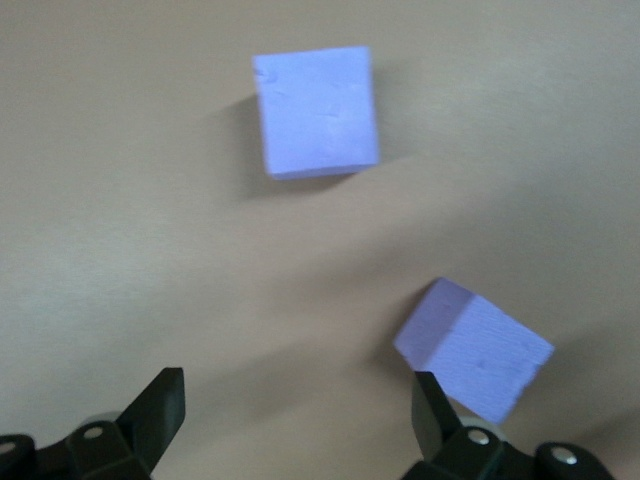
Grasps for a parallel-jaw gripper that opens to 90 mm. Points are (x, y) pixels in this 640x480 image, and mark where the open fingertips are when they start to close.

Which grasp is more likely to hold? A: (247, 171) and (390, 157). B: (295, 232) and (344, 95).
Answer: A

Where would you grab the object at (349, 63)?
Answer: [[248, 130], [381, 115]]

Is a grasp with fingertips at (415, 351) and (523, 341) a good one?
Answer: No

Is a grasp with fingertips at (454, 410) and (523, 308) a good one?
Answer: Yes

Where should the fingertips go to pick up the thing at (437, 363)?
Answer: [[432, 389], [502, 298]]

